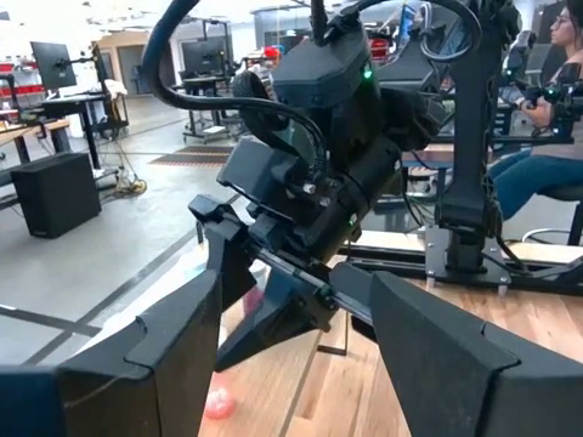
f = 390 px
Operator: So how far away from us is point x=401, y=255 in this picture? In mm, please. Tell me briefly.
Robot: From the viewpoint of this photo, point x=401, y=255 is 736mm away.
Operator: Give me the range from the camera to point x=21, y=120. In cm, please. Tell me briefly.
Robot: The range from the camera to point x=21, y=120 is 322.4cm.
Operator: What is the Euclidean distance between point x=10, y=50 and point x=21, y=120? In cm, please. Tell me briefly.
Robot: The distance of point x=10, y=50 from point x=21, y=120 is about 142.5cm.
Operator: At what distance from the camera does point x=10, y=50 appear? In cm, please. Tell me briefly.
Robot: Looking through the camera, point x=10, y=50 is about 401.2cm away.
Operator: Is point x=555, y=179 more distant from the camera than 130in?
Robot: no
